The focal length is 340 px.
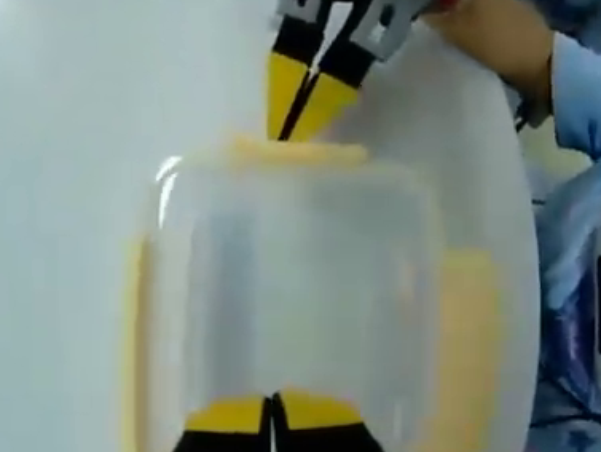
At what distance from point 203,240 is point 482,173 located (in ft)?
0.70

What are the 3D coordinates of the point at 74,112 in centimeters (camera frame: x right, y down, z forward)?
(-18.5, -9.7, 22.2)

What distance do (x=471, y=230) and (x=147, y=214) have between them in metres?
0.23

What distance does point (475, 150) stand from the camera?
0.790 ft

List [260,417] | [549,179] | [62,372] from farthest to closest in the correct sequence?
[549,179] > [62,372] > [260,417]

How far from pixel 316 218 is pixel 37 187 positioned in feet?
0.71

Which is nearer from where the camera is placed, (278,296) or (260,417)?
(260,417)

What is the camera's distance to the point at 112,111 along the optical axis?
224 mm

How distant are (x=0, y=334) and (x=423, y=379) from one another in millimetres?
316

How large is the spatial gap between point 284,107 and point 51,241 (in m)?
0.19

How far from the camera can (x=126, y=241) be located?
7.91 inches

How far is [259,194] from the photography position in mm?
216

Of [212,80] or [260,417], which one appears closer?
[260,417]

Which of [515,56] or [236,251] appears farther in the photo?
[515,56]

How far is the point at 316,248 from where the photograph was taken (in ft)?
0.69

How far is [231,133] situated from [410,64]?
0.541ft

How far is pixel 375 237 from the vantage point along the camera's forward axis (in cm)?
21.6

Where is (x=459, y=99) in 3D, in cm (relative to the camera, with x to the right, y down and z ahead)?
(13.9, -10.8, 25.2)

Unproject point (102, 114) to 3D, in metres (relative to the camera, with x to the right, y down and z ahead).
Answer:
(-0.154, -0.091, 0.223)

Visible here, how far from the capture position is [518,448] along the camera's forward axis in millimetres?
186

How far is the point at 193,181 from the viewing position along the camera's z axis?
21.5cm

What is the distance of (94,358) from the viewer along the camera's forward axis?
0.591ft

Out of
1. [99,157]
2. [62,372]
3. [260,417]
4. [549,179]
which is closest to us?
[260,417]
